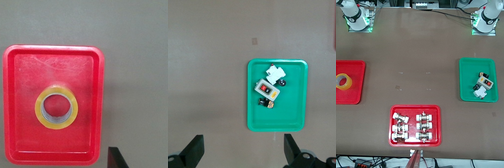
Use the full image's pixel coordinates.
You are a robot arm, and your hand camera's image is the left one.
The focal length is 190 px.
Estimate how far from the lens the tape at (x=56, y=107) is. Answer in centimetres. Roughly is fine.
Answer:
54 centimetres
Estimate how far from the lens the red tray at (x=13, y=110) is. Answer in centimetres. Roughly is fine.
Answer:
52 centimetres
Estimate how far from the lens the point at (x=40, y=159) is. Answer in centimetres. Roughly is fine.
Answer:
53 centimetres
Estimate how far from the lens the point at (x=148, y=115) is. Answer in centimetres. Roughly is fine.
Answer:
57 centimetres
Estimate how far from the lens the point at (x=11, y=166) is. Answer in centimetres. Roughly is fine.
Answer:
55 centimetres
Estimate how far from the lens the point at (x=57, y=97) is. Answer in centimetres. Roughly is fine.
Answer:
54 centimetres
